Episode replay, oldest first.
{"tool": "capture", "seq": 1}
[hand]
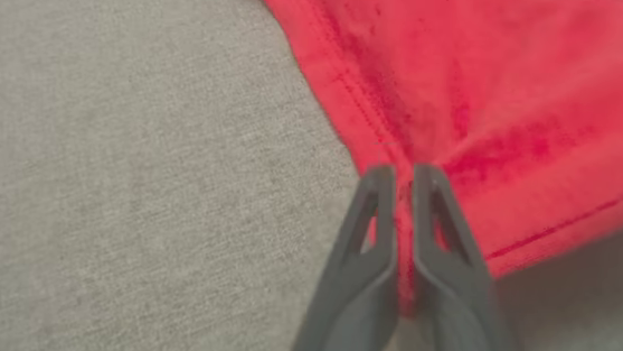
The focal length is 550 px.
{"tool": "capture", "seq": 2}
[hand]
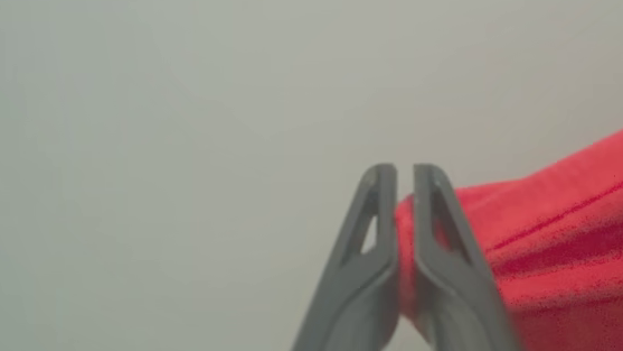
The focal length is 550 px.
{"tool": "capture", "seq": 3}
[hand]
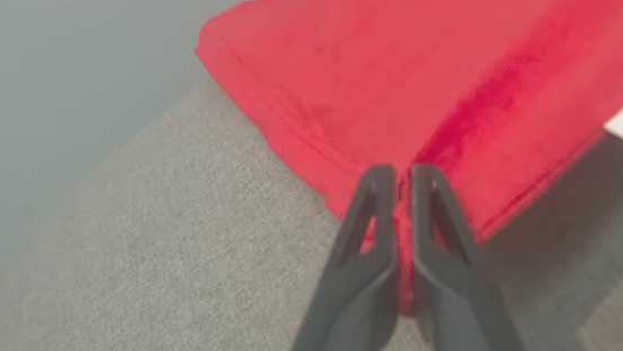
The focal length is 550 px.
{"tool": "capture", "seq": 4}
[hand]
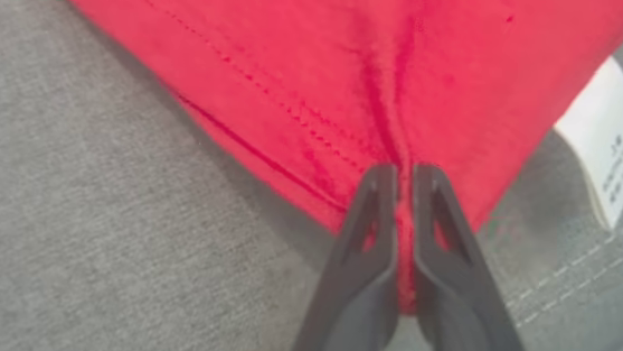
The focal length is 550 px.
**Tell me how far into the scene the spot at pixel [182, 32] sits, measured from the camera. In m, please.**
0.143

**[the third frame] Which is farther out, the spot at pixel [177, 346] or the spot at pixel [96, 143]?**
spot at pixel [96, 143]

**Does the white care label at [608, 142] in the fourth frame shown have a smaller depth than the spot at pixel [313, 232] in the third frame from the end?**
Yes

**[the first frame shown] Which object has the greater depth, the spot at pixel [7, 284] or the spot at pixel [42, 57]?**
spot at pixel [42, 57]

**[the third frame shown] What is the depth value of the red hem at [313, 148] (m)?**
0.212

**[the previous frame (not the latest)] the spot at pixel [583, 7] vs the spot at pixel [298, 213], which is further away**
spot at pixel [298, 213]

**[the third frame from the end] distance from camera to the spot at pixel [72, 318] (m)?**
0.376

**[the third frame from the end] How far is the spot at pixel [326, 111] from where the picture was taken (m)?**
0.352

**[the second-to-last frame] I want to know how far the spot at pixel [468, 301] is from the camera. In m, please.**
0.071

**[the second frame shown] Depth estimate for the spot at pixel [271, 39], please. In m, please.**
0.340

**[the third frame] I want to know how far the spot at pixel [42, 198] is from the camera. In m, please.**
0.630

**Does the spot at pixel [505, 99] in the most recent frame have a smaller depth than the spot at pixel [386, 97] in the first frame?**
Yes

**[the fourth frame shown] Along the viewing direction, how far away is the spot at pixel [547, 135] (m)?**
0.145

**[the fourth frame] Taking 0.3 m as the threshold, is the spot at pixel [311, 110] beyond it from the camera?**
No

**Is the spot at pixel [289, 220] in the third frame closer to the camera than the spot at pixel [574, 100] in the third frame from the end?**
Yes

